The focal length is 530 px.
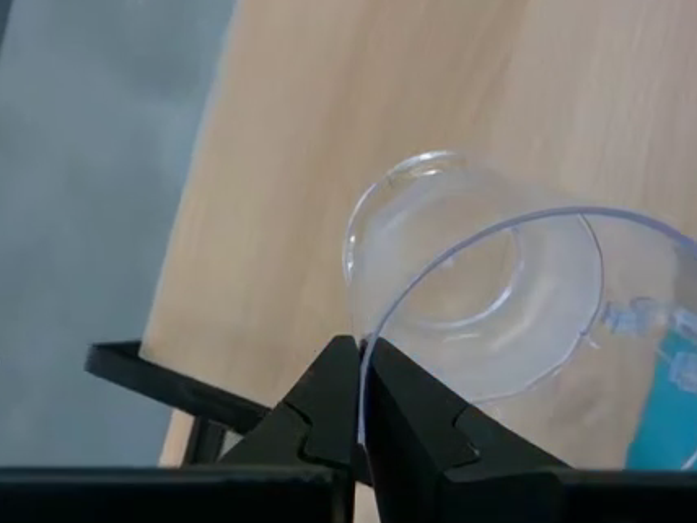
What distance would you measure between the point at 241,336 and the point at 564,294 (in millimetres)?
123

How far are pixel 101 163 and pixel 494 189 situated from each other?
128.2 cm

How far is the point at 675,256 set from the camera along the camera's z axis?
0.179 meters

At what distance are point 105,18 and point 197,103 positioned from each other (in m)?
0.348

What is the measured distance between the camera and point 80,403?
126.6cm

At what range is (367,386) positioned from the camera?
0.296ft

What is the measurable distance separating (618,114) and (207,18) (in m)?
1.232

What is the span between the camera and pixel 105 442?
1.251 m

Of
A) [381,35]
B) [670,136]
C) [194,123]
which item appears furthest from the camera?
[194,123]

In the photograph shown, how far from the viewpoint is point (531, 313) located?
170 millimetres

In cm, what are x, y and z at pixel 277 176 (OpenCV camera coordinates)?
(-2.9, -3.4, 21.5)

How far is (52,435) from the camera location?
127.8cm

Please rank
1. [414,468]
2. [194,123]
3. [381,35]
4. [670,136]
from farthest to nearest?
[194,123] → [381,35] → [670,136] → [414,468]

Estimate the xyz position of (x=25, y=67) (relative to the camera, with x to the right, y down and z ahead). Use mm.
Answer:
(-841, -504, 1324)

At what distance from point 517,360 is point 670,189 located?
0.267 ft

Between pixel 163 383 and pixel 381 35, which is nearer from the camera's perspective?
pixel 163 383

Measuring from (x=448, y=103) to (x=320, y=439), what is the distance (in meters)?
0.165

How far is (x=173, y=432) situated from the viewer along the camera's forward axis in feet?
1.222

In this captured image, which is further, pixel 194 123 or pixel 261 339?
pixel 194 123

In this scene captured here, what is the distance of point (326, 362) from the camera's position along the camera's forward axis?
91mm

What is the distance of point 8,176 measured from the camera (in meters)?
1.325

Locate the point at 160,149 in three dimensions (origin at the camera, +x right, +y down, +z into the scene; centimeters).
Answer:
(-45.1, -26.8, 124.1)

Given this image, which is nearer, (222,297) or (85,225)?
(222,297)
